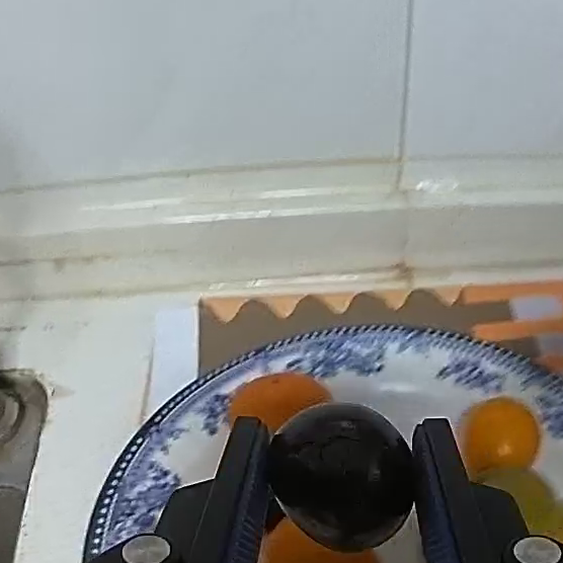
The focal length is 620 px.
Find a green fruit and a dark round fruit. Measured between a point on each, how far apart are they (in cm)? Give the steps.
Green fruit: pixel (541, 497), depth ≈ 19.0 cm
Dark round fruit: pixel (338, 465), depth ≈ 10.8 cm
Gap across the image ≈ 7.7 cm
Depth gap = 19.0 - 10.8 = 8.2 cm
Total distance = √(gap across the image² + depth gap²) = √(7.7² + 8.2²) = 11.2 cm
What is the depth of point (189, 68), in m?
0.272
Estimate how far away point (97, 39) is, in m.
0.256
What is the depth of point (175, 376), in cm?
28.0
